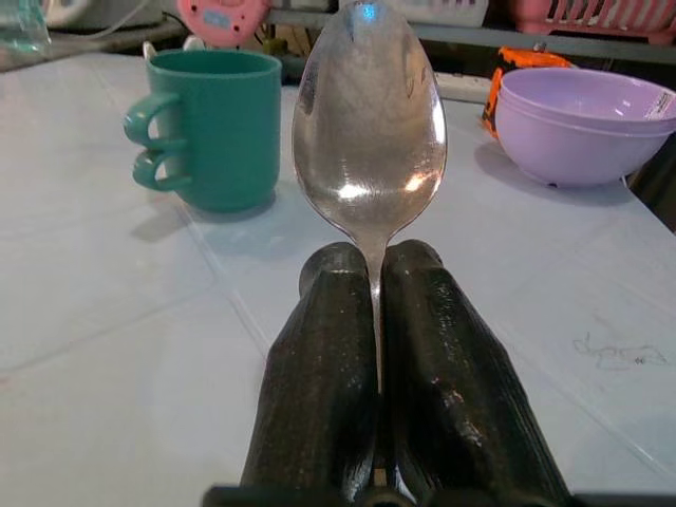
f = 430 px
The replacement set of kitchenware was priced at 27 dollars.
> The point at (250, 90) further away than the point at (389, 34)?
Yep
> How far back from the lens is the point at (40, 38) (cm)?
63.1 cm
> Would you say the point at (613, 391) or the shiny metal spoon located at (369, 120) is farther from the camera?
The point at (613, 391)
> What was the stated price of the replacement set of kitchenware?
The replacement set of kitchenware was priced at 27 dollars.
> The point at (436, 40) is how far from the camera (cm)?
58.6 cm
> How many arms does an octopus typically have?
An octopus typically has eight arms.
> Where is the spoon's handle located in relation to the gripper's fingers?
The spoon's handle is held between the two fingers of the gripper.
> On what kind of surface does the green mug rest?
A flat, whitish surface with faint lines
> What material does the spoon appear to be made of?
Shiny metal
